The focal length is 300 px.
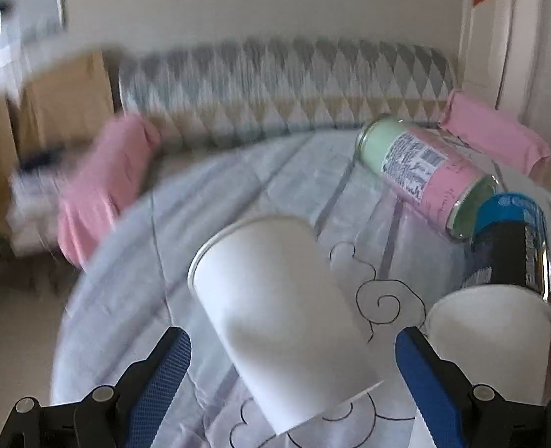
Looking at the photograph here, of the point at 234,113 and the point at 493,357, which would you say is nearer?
the point at 493,357

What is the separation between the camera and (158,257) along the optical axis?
21.9 centimetres

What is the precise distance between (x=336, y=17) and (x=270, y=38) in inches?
14.28

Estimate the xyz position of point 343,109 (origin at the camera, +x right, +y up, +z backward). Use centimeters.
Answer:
(29.1, 50.1, -123.9)

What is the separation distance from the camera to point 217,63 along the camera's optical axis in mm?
1076

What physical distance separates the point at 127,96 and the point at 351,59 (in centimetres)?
94.3

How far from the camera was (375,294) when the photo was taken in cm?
18.7

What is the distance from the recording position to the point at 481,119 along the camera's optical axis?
3.667 ft

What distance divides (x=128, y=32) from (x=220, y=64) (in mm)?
472

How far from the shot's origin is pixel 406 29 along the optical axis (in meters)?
1.270

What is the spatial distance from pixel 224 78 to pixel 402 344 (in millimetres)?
1198

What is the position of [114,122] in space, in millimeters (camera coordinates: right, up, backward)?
(-598, 385, -978)

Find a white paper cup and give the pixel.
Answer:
(283, 318)

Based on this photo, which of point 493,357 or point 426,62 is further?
point 426,62

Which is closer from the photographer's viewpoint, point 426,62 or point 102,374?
point 102,374

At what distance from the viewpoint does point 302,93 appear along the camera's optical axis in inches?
46.39

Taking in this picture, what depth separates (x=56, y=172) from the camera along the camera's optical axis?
35.38 inches

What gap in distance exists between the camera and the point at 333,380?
9.3 centimetres
